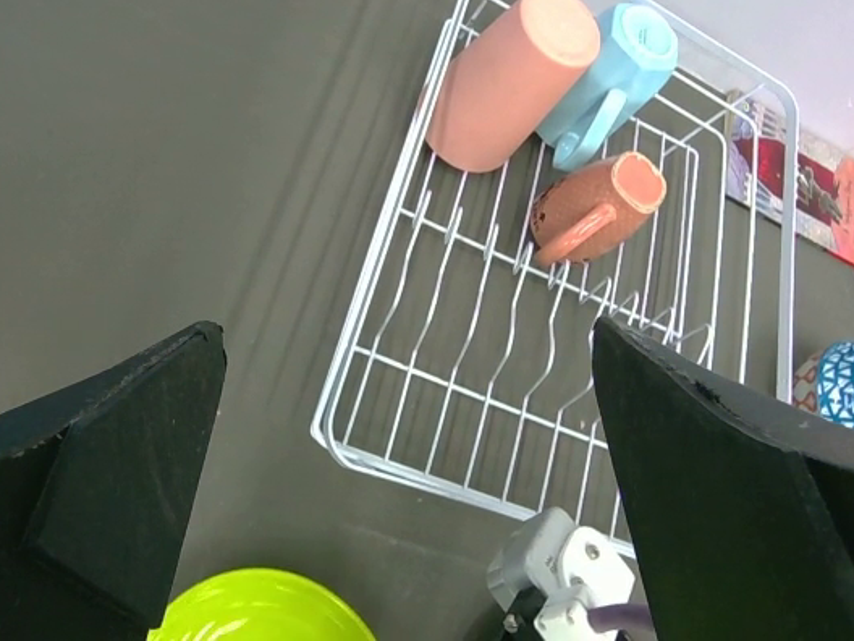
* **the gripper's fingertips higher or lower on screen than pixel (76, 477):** Higher
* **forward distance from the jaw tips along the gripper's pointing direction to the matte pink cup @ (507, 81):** 268 mm
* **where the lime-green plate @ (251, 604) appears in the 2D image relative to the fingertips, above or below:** Below
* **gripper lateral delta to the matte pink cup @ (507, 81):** Right by 65 mm
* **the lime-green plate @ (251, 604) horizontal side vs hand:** Left
